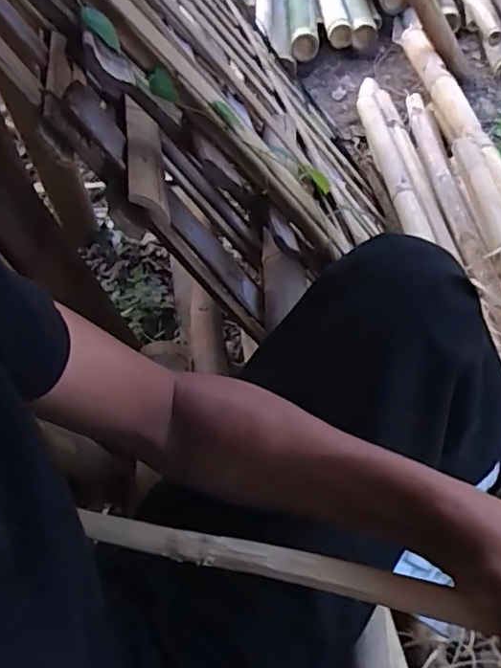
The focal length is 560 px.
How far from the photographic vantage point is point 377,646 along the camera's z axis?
1.475 feet

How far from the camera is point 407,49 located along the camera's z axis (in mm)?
1728

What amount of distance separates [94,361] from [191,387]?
0.236 ft

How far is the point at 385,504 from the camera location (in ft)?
1.015

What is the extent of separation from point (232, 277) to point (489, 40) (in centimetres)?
136.2

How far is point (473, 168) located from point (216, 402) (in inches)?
36.15

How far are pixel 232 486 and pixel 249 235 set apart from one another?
0.473m

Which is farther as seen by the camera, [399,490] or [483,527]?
[399,490]

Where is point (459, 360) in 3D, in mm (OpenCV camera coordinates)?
(145, 18, 388)

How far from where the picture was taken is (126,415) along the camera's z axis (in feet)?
1.132

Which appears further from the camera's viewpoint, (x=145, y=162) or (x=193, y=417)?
(x=145, y=162)

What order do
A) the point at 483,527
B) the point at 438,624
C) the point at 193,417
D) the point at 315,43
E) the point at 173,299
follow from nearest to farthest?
the point at 483,527
the point at 193,417
the point at 438,624
the point at 173,299
the point at 315,43

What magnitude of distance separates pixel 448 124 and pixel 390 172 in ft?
1.419

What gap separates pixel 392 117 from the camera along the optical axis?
1345 millimetres

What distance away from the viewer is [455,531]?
0.281 meters

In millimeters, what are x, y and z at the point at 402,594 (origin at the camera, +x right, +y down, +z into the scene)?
(85, 146, 309)

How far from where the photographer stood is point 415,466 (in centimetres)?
31.1

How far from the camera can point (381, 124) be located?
129.7 cm

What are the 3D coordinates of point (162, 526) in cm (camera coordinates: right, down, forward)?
(-5.9, 12.9, 37.5)

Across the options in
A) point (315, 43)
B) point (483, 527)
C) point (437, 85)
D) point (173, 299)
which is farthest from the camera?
point (315, 43)

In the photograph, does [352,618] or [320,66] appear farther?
[320,66]

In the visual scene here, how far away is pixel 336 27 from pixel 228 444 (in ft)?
5.608

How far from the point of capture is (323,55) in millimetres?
1742
